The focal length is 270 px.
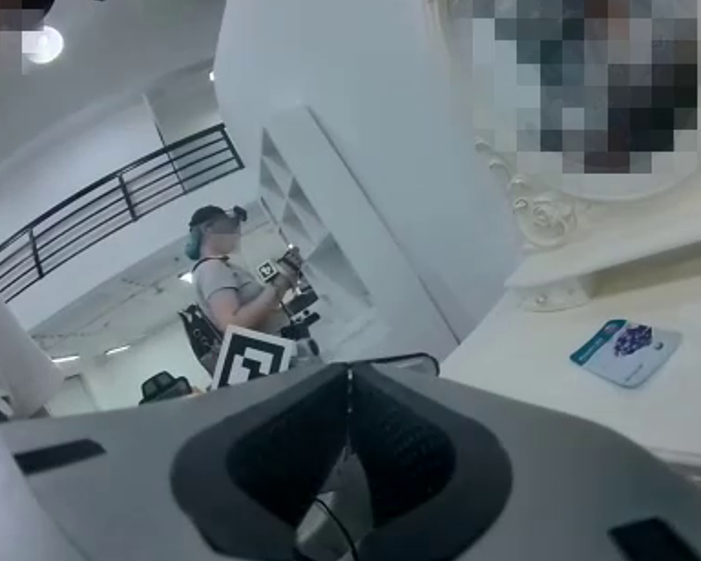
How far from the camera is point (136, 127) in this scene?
305.8 centimetres

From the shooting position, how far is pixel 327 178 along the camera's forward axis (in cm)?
119.8

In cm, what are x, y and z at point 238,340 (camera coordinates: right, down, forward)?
(-9.7, 5.4, 23.4)

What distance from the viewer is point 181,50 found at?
2.855 metres

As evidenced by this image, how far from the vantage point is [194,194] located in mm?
2982

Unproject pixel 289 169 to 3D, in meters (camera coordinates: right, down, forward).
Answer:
(-0.284, -0.500, 1.169)

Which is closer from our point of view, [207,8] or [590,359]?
[590,359]

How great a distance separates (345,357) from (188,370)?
399.2 cm

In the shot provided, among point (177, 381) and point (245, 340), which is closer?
point (245, 340)

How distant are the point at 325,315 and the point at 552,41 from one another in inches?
91.66

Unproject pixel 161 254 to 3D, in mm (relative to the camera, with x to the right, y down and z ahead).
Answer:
(-2357, -242, 3066)

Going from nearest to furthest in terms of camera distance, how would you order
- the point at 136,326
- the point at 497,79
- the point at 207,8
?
the point at 497,79 → the point at 207,8 → the point at 136,326

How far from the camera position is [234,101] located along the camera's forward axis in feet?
7.430

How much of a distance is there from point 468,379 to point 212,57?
510.6cm

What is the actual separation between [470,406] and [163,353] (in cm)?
517.9

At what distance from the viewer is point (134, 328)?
3.916m

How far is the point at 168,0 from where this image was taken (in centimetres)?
215.1

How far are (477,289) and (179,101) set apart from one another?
4.753m

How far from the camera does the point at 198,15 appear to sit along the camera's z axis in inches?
100.23

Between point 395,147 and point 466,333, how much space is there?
0.857m

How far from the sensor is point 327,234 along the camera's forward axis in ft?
4.205

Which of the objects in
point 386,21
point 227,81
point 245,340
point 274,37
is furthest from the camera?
point 227,81

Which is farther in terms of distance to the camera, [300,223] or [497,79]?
[300,223]
